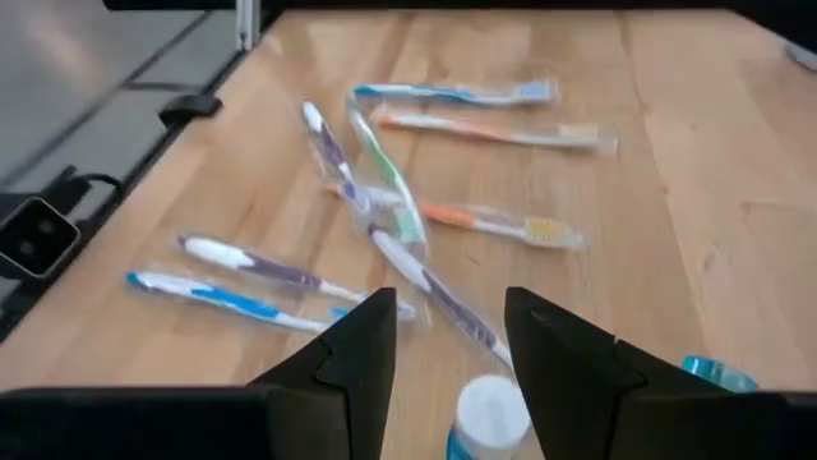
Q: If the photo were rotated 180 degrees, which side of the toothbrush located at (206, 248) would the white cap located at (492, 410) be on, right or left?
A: Left
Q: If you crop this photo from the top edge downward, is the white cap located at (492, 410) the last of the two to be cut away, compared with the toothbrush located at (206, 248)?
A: Yes
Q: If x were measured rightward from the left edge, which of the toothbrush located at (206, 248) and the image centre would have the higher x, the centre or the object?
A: The centre
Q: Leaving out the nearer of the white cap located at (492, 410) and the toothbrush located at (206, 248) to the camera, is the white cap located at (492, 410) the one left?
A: No
